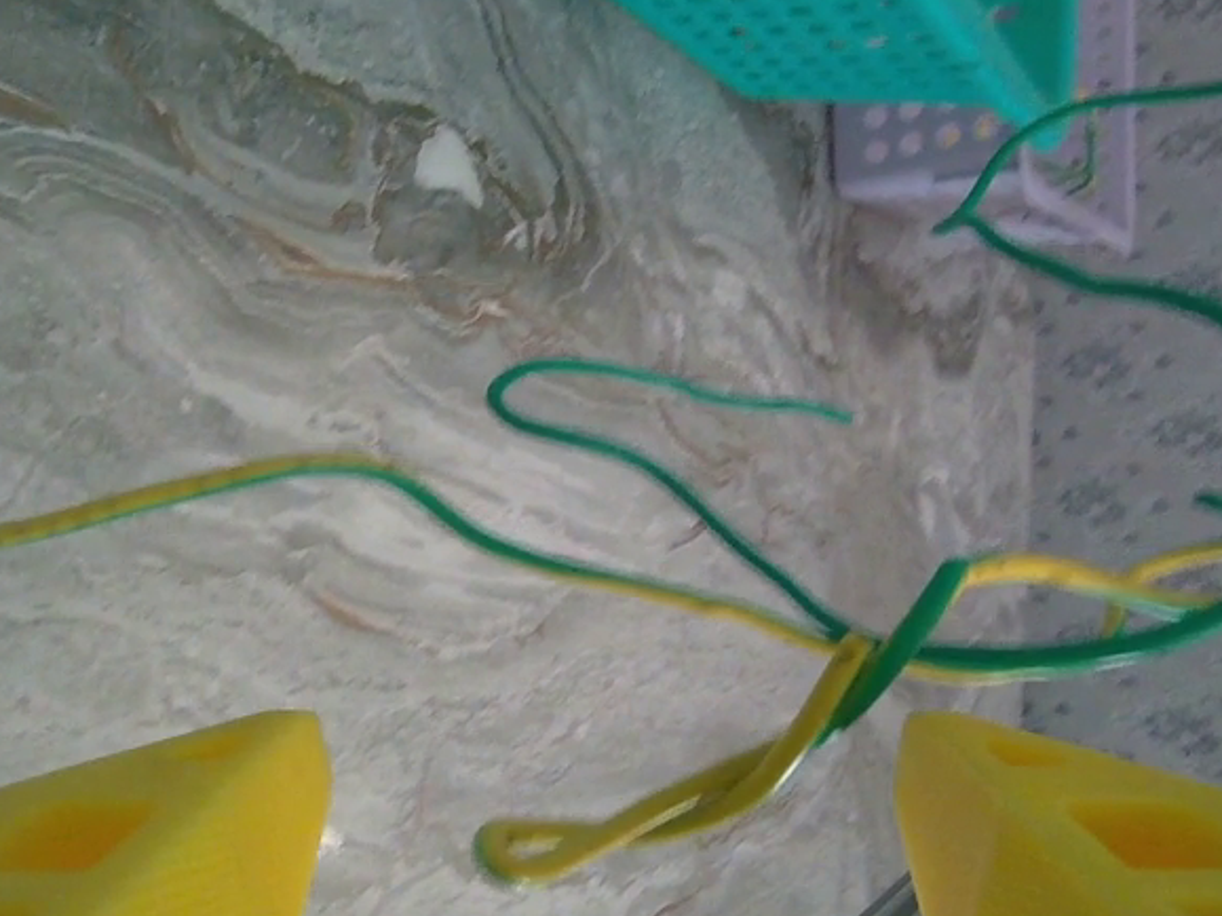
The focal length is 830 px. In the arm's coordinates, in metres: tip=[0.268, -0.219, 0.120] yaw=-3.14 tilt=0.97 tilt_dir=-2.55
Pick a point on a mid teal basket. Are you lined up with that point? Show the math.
Mid teal basket: at (938, 22)
Spot straight below the gripper: (190, 637)
Offset right in the image ≈ 0.111 m
Offset up in the image ≈ 0.132 m
Image right, in the arm's axes = (cos(yaw), sin(yaw)) = (cos(-3.14), sin(-3.14)) = (-1.000, -0.002)
Image up, in the arm's axes = (-sin(yaw), cos(yaw)) = (0.002, -1.000)
Move = offset right * image right + offset up * image up = 0.111 * (-1.000, -0.002) + 0.132 * (0.002, -1.000) = (-0.111, -0.132) m
Goal = tip + move = (0.268, -0.219) + (-0.111, -0.132) = (0.157, -0.351) m
Distance to move = sqrt((-0.111)^2 + (-0.132)^2) = 0.172 m
Lined up (within 0.02 m)? 0.172 >= 0.02, so no
